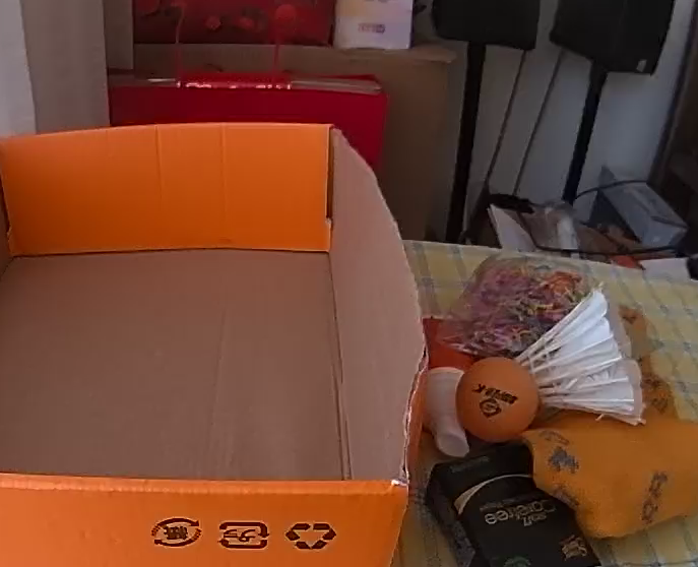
How do point x=91, y=540 and point x=543, y=324 compare, which is closer to the camera?
point x=91, y=540
How do point x=378, y=117 and point x=595, y=372 compare, which is closer to the camera?
point x=595, y=372
How do point x=214, y=362 and point x=57, y=276 compare, which is closer to the camera?
point x=214, y=362
How far from point x=378, y=117 is point x=102, y=543? [centimetres] Number only.
55.6
what is distance of point x=102, y=543 to the camera
[centimetres] Number only.
16.4
What's the spatial distance between point x=543, y=324 and point x=214, y=362? [centimetres] Number only.
18.3
